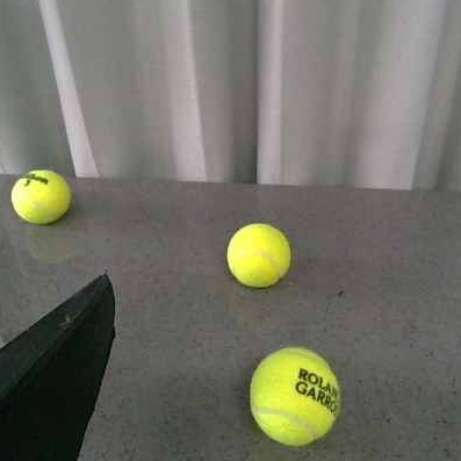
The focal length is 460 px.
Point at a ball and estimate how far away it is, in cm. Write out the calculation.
Position in the image: (296, 396)
Edge pixels: (255, 420), (332, 372)
Apparent size = sqrt((332 - 255)^2 + (420 - 372)^2) = 91 px
Physical size ≈ 6.6 cm
Depth = focal length * physical size / apparent size = 460 * 6.6 / 91 = 33.4 cm
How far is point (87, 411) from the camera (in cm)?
8.9
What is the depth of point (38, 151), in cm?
72.7
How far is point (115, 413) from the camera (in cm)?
37.0
